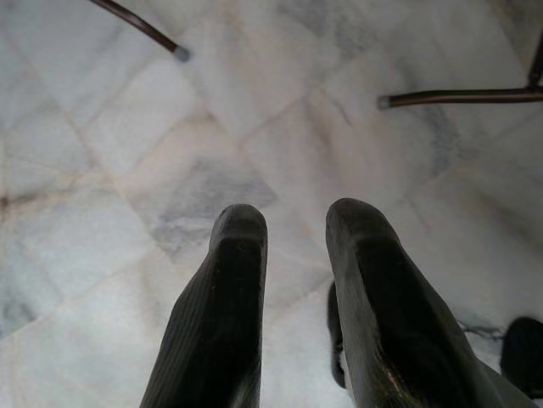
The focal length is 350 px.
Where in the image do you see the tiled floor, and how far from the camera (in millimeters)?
[170,127], 718 millimeters

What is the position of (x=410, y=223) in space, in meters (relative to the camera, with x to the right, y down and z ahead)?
(0.256, 0.036, 0.656)

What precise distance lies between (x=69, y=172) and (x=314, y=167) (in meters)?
0.53

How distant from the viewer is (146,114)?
2.396 feet

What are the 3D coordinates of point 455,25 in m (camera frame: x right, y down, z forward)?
(0.402, -0.403, 0.768)

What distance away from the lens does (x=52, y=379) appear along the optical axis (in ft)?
2.31

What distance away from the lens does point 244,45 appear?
71.6cm

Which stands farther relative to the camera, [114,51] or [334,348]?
[114,51]

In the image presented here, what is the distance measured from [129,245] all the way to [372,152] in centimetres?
52.5

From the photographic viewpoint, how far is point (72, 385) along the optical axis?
699 millimetres

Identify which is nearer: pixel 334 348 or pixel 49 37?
pixel 334 348

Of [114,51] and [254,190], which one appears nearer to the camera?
[254,190]

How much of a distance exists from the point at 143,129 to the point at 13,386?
0.60 m

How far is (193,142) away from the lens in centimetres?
70.9

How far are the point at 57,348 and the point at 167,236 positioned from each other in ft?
1.08

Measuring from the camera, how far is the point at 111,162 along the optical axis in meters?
0.73

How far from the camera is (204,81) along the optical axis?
0.72 meters

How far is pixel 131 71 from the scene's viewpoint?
2.479 ft
